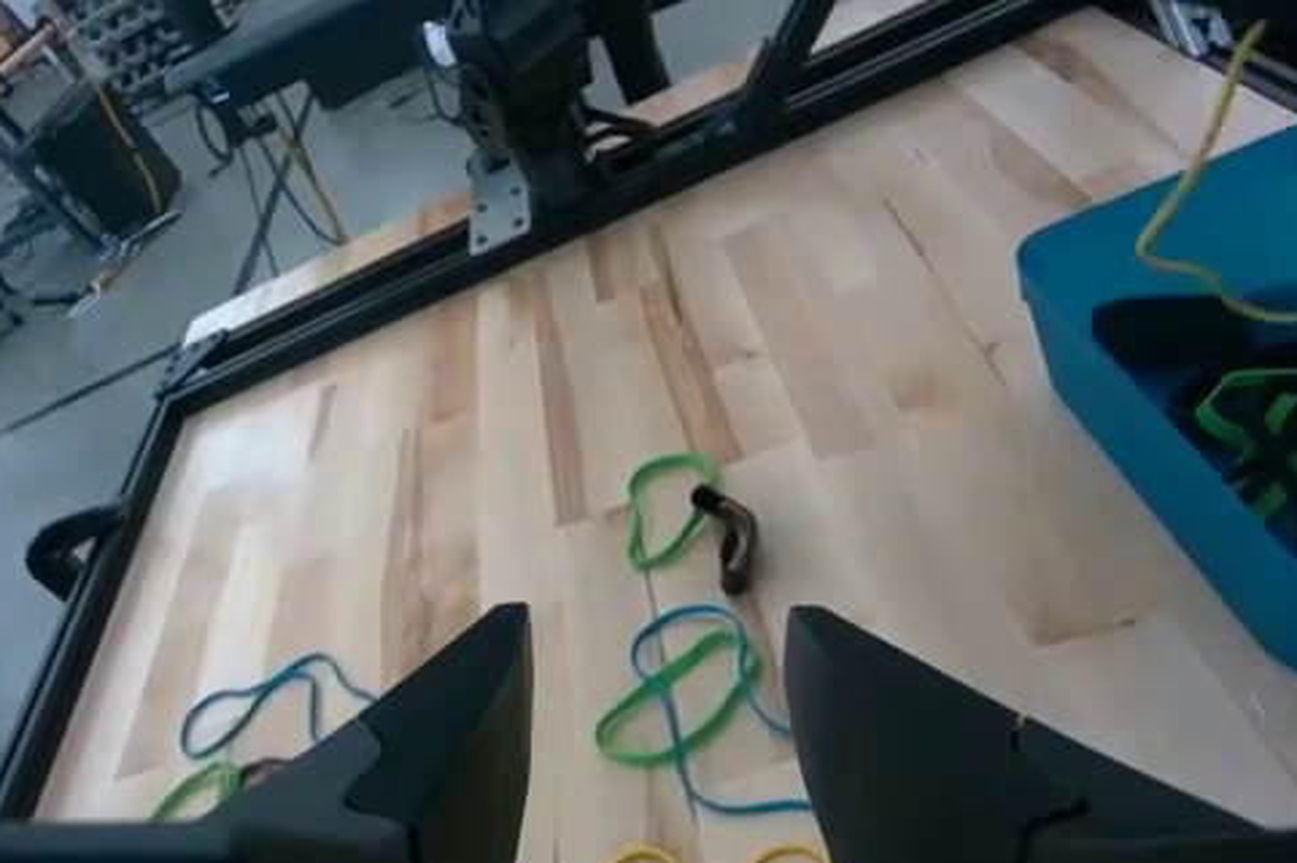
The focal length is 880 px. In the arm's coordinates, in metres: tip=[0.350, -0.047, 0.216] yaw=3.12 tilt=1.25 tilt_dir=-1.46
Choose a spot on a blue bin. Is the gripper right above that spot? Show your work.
Blue bin: at (1284, 225)
Where the gripper would land: below the picture
Gap right in the picture ≈ 0.228 m
Gap up in the picture ≈ 0.263 m
Picture right, in the arm's axes = (cos(yaw), sin(yaw)) = (cos(3.12), sin(3.12)) = (-1.000, 0.022)
Picture up, in the arm's axes = (-sin(yaw), cos(yaw)) = (-0.022, -1.000)
Move = gap right × picture right + gap up × picture up = 0.228 × (-1.000, 0.022) + 0.263 × (-0.022, -1.000) = (-0.234, -0.258) m
Target = tip + move = (0.350, -0.047) + (-0.234, -0.258) = (0.116, -0.305) m
Distance to move = √((-0.234)² + (-0.258)²) = 0.348 m
Lined up (within 0.02 m)? 0.348 ≥ 0.02, so no
